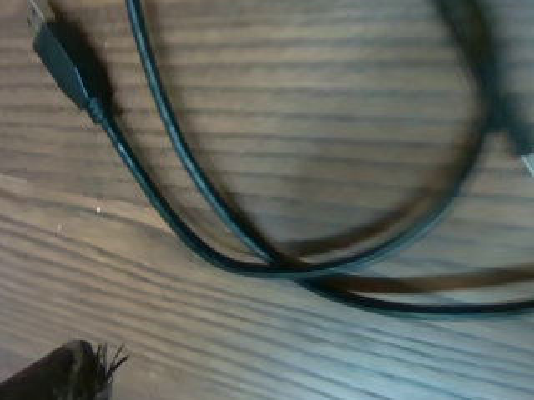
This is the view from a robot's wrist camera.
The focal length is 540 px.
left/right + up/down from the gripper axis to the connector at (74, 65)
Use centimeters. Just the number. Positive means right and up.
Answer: [-9.0, 2.9]
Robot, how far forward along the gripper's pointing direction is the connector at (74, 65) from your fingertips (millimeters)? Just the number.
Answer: 107
